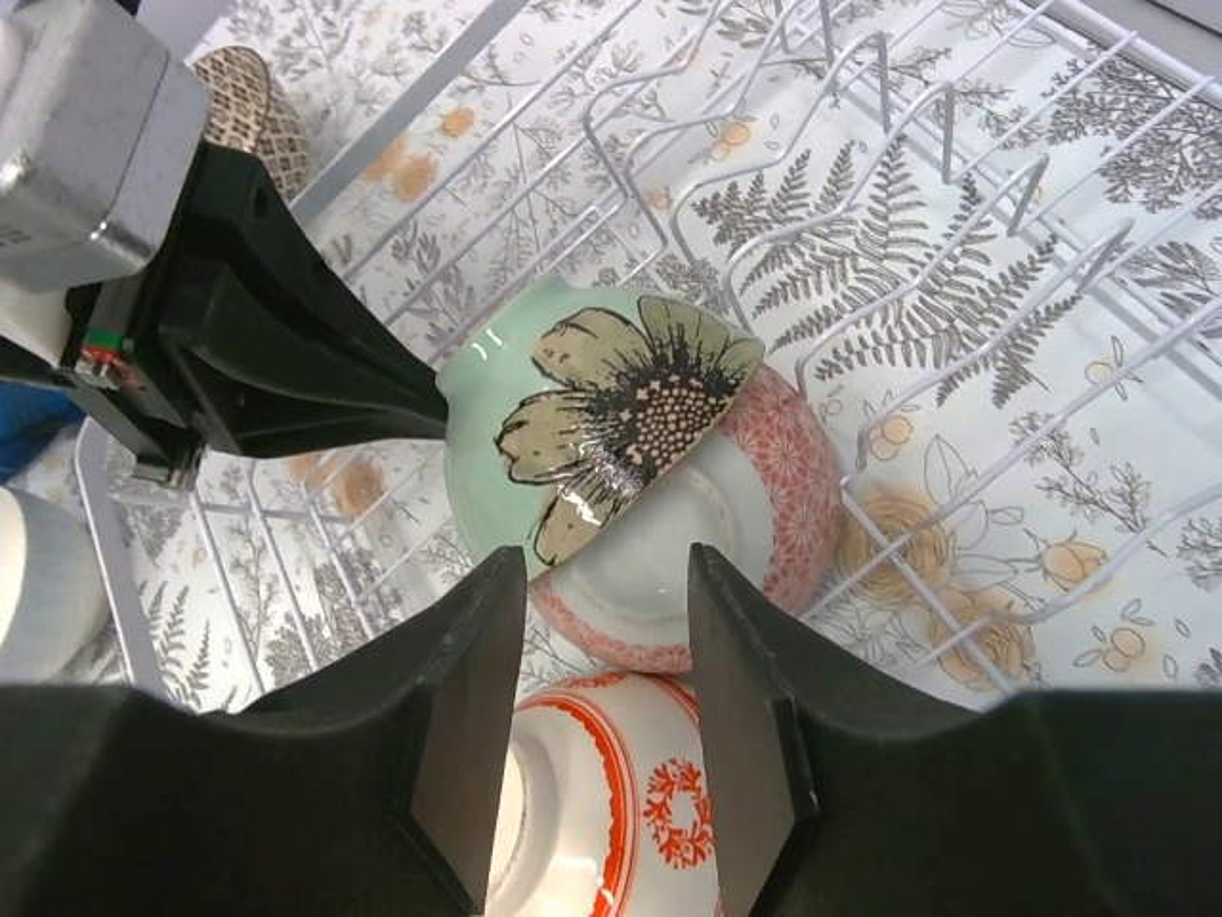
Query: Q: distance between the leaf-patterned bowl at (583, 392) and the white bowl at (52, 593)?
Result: 34.5 centimetres.
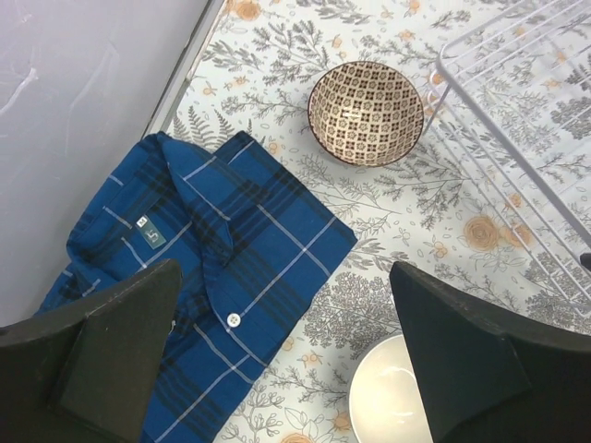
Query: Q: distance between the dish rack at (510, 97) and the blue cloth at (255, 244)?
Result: 35.8 centimetres.
